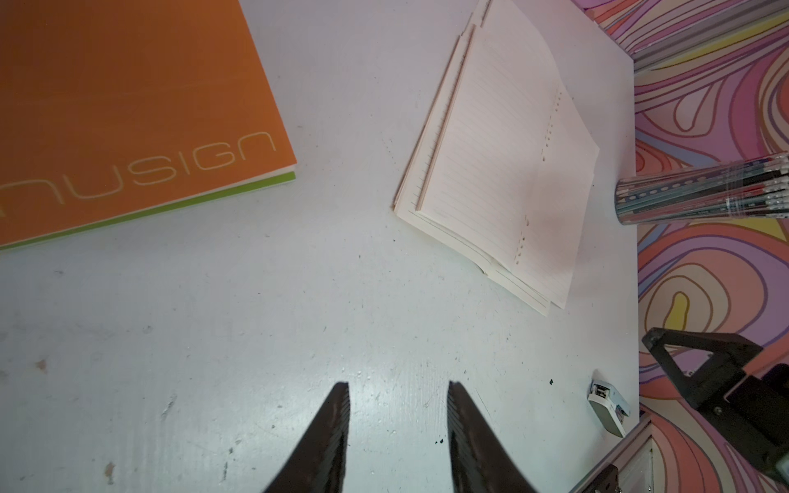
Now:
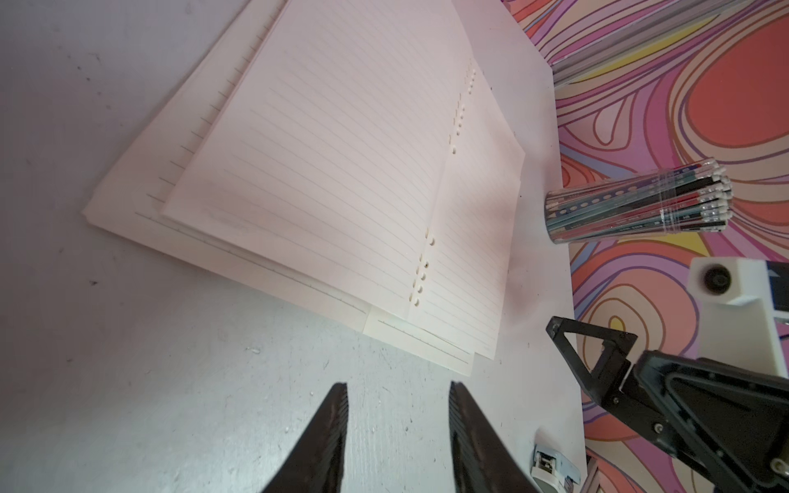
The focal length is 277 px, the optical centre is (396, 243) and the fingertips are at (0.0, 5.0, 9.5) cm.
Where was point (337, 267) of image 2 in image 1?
[481, 237]
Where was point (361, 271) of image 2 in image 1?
[492, 239]
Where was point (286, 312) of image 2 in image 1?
[456, 260]
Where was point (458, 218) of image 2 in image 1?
[545, 207]
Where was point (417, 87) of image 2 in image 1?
[522, 119]
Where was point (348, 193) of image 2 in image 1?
[487, 196]
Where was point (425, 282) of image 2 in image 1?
[522, 249]
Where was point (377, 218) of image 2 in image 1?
[499, 209]
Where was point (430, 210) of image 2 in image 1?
[527, 202]
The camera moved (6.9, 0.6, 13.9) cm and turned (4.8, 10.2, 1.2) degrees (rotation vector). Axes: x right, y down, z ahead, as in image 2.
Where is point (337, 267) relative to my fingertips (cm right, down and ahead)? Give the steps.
Same point in image 1: (481, 237)
Lens distortion: small
With the camera's turn undone = (481, 237) rotated by (-4.8, -10.2, -1.2) degrees = (429, 259)
Disparity in x = 429 - 337 = 92 px
Pixels from centre = 429 - 396 = 33 px
Depth = (focal length · move right - pixels from centre · move ahead) / disparity = (277 · 6.9 - 33 · 13.9) / 92 = (1911.3 - 458.7) / 92 = 1452.6 / 92 = 15.8 cm
Right of the camera = (x - centre x) · depth / focal length = (337 - 396) · 15.8 / 277 = -3.4 cm
Down from the camera = (y - centre y) · depth / focal length = (267 - 243) · 15.8 / 277 = 1.4 cm
From the fingertips = (right, down, depth) - fingertips = (-3.4, 1.4, 15.8) - (0.0, 5.0, 9.5) = (-3.4, -3.6, 6.3) cm
If I closed now, would that point be between the fingertips? no
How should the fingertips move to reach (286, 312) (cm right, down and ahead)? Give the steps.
Same point in image 1: (456, 260)
Lens distortion: small
With the camera's turn undone = (456, 260) rotated by (-4.8, -10.2, -1.2) degrees = (407, 282)
Disparity in x = 407 - 286 = 121 px
Pixels from centre = 407 - 396 = 11 px
Depth = (focal length · move right - pixels from centre · move ahead) / disparity = (277 · 6.9 - 11 · 13.9) / 121 = (1911.3 - 152.9) / 121 = 1758.4 / 121 = 14.5 cm
Right of the camera ≈ -5.8 cm
Down from the camera ≈ 3.4 cm
From the fingertips = (right, down, depth) - fingertips = (-5.8, 3.4, 14.5) - (0.0, 5.0, 9.5) = (-5.8, -1.6, 5.0) cm
If I closed now, would that point be between the fingertips? no
